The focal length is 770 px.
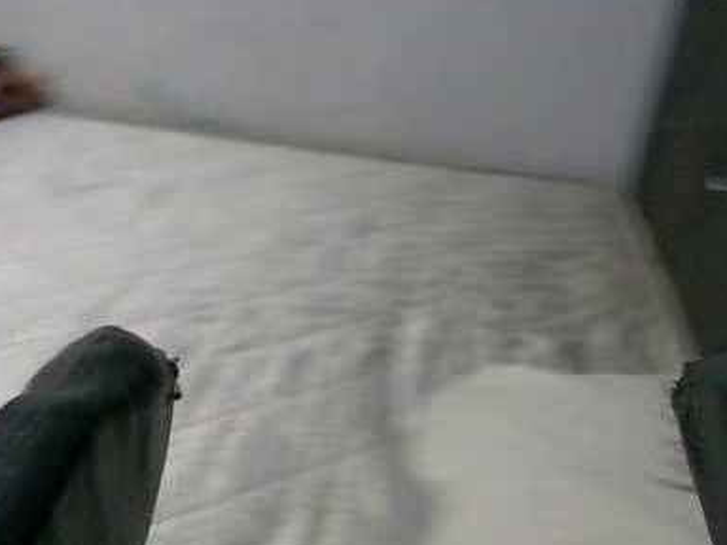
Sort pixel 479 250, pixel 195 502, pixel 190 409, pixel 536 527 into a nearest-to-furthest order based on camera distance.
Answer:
pixel 536 527
pixel 195 502
pixel 190 409
pixel 479 250

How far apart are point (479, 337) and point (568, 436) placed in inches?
14.91

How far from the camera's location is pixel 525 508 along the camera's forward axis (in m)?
0.388

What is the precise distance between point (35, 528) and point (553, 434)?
419 millimetres

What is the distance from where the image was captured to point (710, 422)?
0.093m

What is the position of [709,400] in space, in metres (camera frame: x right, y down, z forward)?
(0.042, 0.016, 0.093)

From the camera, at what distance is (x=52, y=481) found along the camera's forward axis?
0.209ft

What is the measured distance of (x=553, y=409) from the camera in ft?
1.590

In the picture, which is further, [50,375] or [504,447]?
[504,447]

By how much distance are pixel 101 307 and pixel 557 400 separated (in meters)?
0.508

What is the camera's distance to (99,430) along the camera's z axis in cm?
7.2

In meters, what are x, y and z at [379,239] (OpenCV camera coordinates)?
(0.021, -0.041, 1.011)

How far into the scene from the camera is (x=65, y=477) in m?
0.065

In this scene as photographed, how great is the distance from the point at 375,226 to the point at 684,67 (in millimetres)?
454

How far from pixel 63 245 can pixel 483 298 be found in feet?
1.640

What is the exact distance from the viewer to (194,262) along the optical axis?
36.02 inches

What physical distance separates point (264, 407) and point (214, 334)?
0.425 ft

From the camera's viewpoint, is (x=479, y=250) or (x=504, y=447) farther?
(x=479, y=250)

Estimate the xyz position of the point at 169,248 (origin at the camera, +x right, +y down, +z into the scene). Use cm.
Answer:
(-23.3, -2.7, 93.9)

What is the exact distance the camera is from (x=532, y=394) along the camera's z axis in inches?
20.43

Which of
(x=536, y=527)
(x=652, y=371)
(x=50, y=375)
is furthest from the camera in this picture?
(x=652, y=371)

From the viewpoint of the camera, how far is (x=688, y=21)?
41.27 inches

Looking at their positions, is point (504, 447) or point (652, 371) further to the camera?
point (652, 371)
